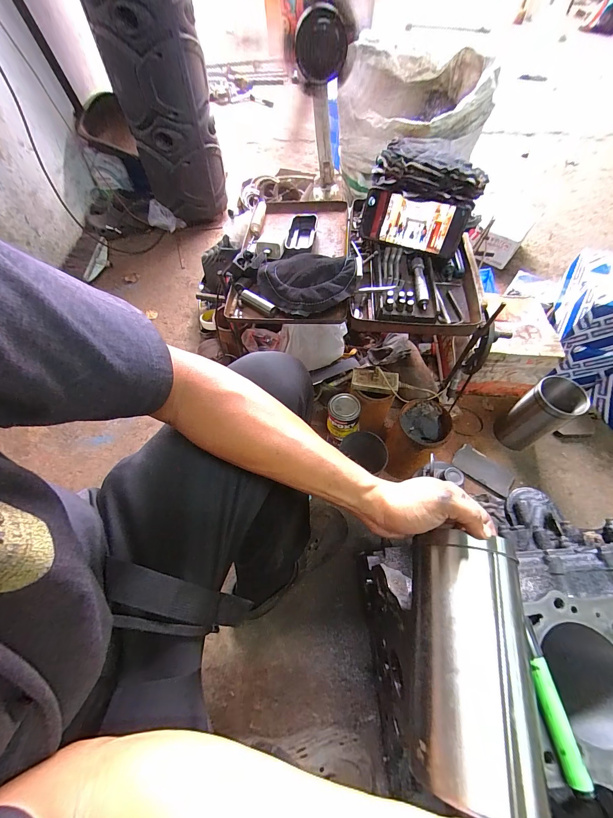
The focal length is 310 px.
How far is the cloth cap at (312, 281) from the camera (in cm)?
50.9
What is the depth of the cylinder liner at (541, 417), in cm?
73.2
